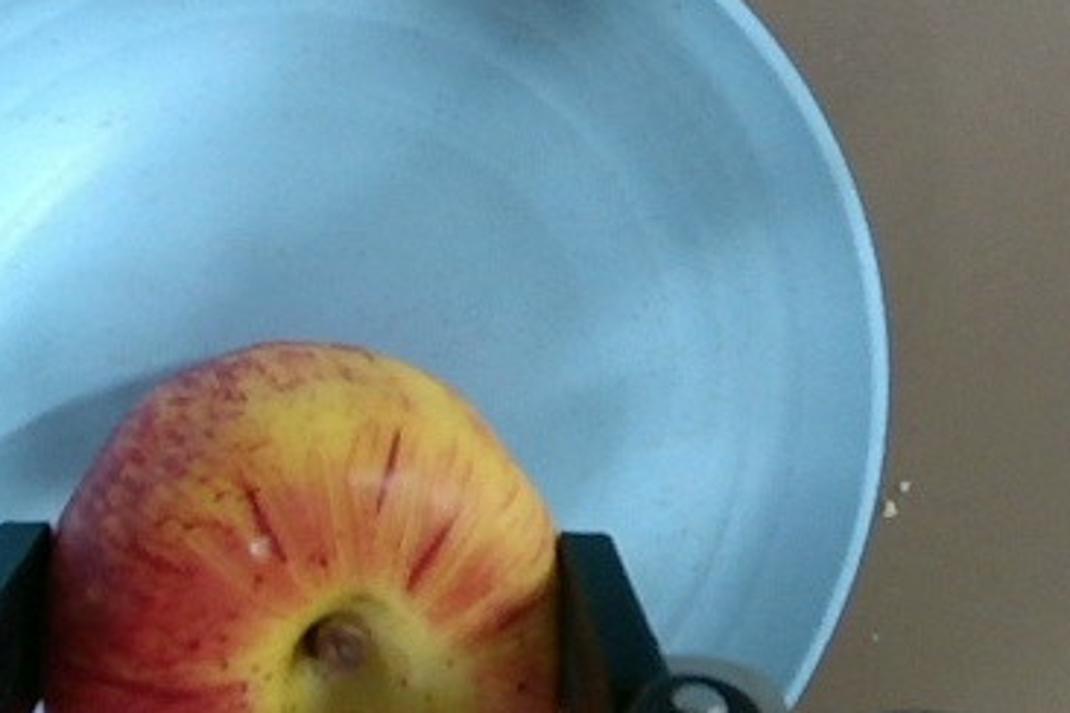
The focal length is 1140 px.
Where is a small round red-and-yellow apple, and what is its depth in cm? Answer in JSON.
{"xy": [302, 653], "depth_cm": 12.9}
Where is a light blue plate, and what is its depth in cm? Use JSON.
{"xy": [206, 89], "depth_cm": 17.9}
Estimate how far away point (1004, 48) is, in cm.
21.8
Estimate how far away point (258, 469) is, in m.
0.127
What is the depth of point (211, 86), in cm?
17.9
